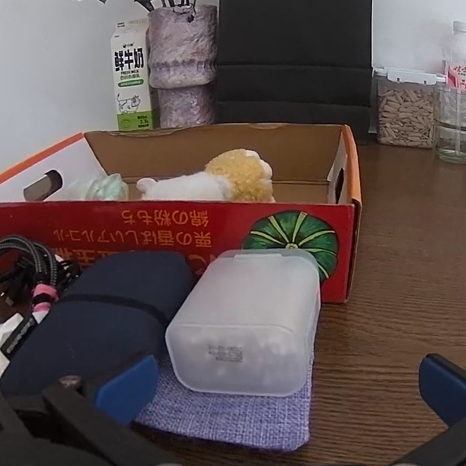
**Of the plush toy and the frosted plastic box seen at column 241, row 334, which lies nearer to the camera?**
The frosted plastic box is closest.

**Compare the depth of the milk carton seen at column 130, row 36 and the cardboard box seen at column 314, row 215. Which is farther?**
The milk carton is the farther one.

**Across, is the frosted plastic box seen at column 241, row 334 bigger than 10cm? Yes or no?**
no

